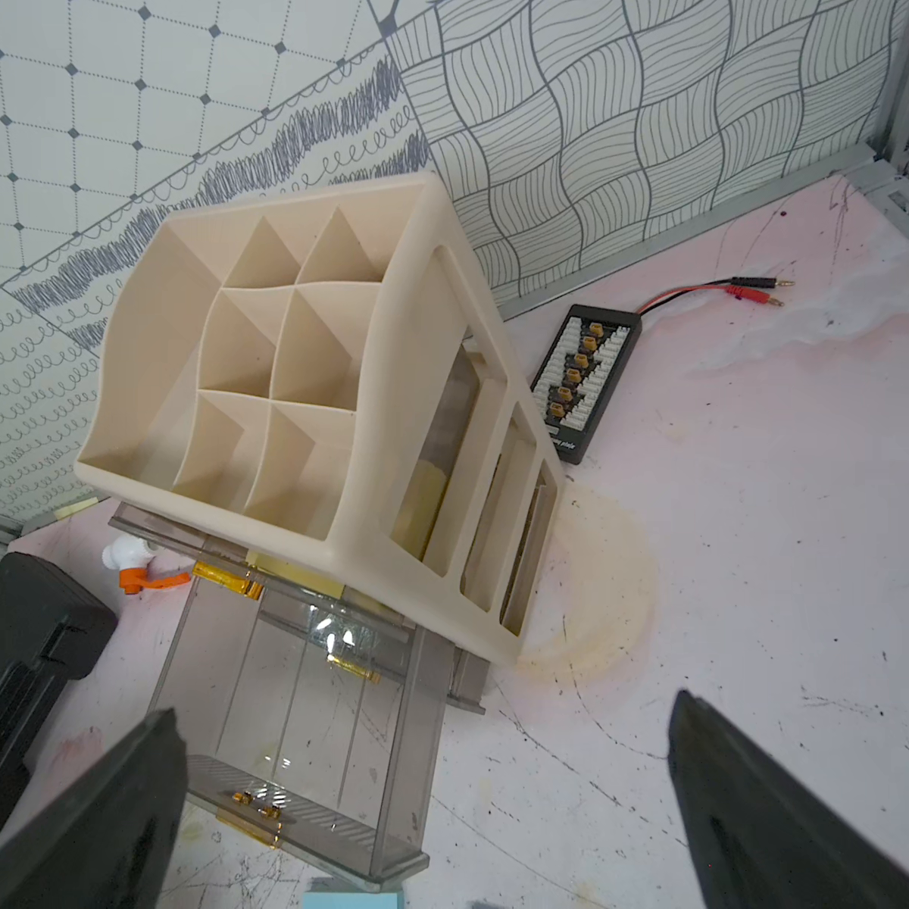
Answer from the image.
[request] What lateral offset separates the connector board at pixel (586,382) from the gripper's fingertips, in cm?
[reply] right: 14.4 cm
[request] What's the remaining forward stroke to the connector board at pixel (586,382), in cm?
[reply] about 36.8 cm
